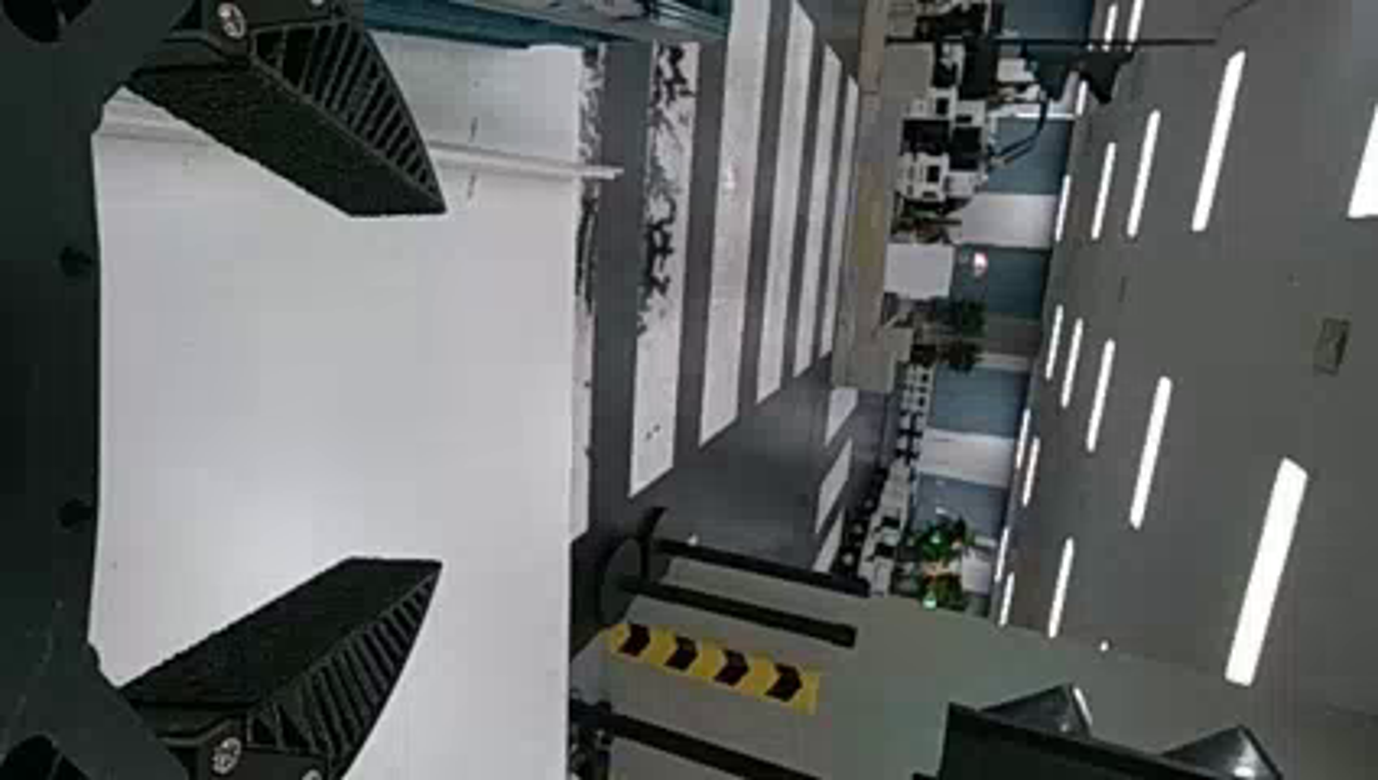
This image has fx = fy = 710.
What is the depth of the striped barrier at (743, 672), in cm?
256.8
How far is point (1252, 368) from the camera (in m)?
4.029
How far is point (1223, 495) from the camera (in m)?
4.151
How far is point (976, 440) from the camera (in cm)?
1354.2
